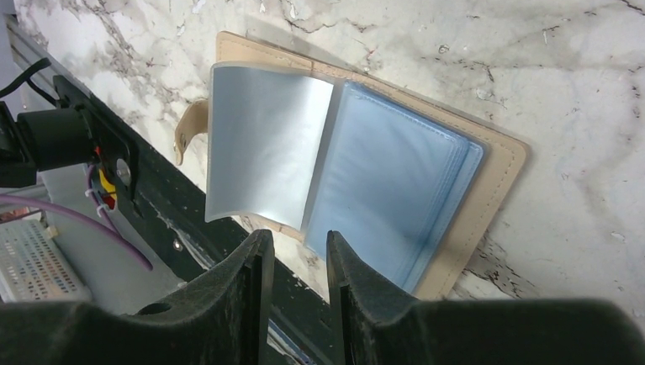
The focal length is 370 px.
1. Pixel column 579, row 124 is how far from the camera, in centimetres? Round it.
12
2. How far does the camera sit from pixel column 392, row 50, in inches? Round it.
6
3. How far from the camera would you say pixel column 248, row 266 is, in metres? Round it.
0.10
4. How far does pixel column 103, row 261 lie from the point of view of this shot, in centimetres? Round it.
54
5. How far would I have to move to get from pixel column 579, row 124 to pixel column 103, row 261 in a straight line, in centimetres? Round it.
61
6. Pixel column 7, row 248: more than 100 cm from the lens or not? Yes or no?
No.
